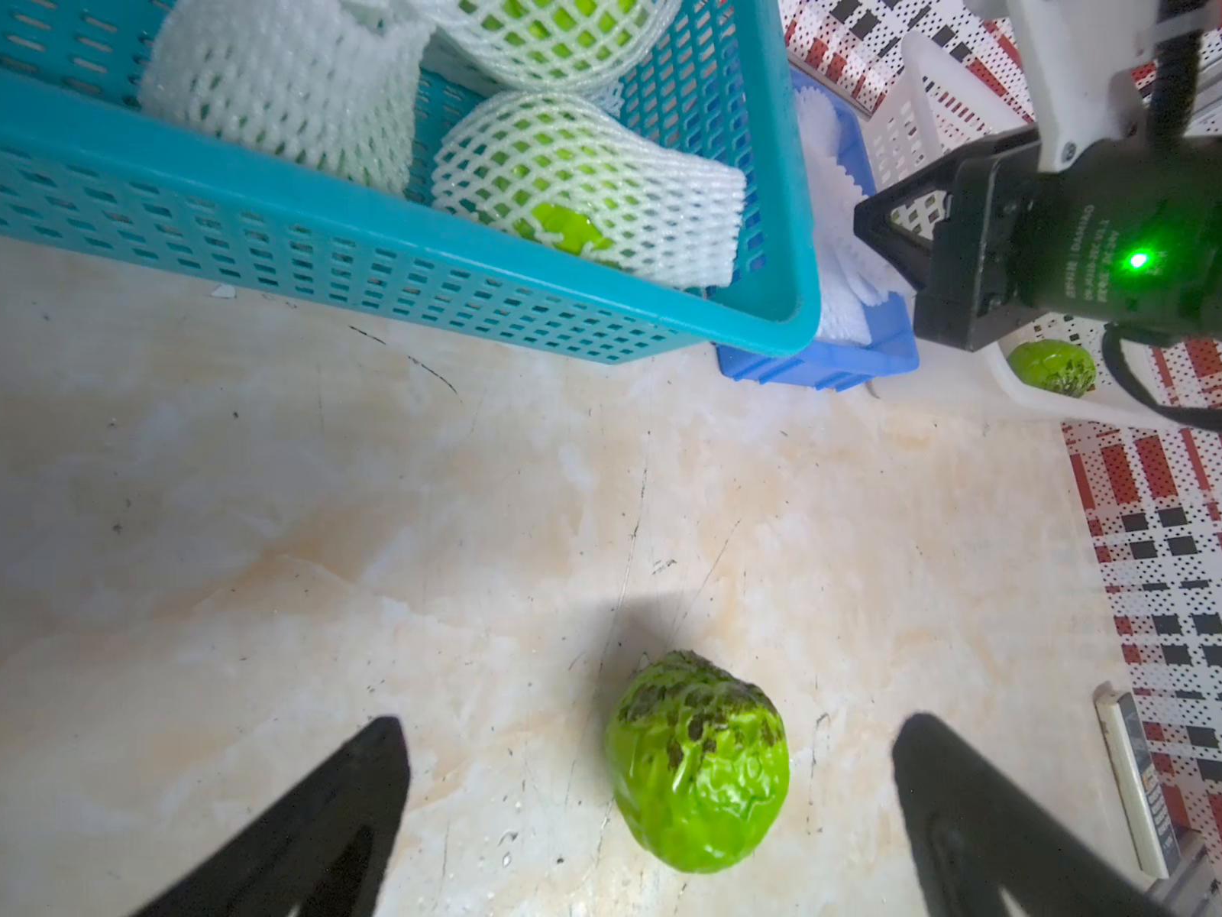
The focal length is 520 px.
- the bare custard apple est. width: 0.069 m
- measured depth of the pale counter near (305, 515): 0.186 m
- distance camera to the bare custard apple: 0.181 m
